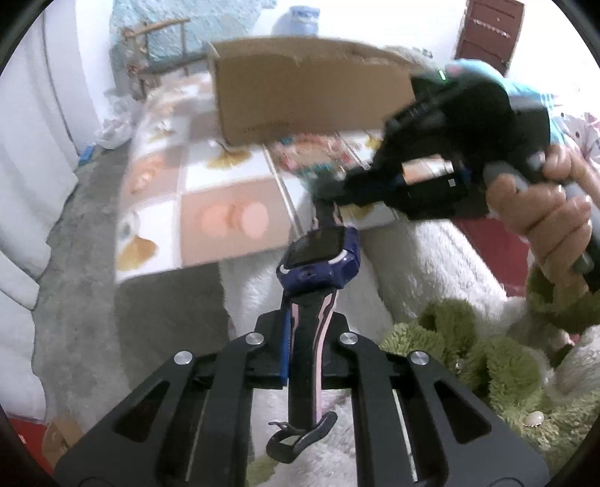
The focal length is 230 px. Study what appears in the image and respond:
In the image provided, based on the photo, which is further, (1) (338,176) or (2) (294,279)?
(1) (338,176)

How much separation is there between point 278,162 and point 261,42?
0.329 metres

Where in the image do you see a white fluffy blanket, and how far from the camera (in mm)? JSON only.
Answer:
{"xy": [419, 259], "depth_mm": 205}

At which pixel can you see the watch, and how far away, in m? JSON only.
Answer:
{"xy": [318, 259], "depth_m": 0.110}

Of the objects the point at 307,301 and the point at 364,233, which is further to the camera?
the point at 364,233

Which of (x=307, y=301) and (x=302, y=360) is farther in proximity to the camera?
(x=307, y=301)

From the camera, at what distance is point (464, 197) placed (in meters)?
0.133

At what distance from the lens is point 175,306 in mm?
163

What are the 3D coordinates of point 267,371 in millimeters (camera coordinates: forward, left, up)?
(69, 12, -44)

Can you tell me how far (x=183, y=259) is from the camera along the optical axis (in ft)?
0.550

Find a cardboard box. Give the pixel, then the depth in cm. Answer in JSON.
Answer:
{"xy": [311, 86], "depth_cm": 21.9}

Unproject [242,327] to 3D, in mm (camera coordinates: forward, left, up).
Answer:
(157, 43, -64)

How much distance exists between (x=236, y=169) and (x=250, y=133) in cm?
5.6

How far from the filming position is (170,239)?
176mm

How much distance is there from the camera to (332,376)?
6.9 cm

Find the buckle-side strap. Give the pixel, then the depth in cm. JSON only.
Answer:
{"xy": [309, 360], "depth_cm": 7.9}

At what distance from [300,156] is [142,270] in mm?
197

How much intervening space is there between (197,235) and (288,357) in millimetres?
142

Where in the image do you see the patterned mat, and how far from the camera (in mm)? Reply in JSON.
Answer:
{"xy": [232, 210], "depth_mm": 199}

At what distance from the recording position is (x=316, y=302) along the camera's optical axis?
0.332 ft

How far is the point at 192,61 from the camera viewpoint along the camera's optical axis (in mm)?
912

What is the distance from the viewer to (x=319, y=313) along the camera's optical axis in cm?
9.5
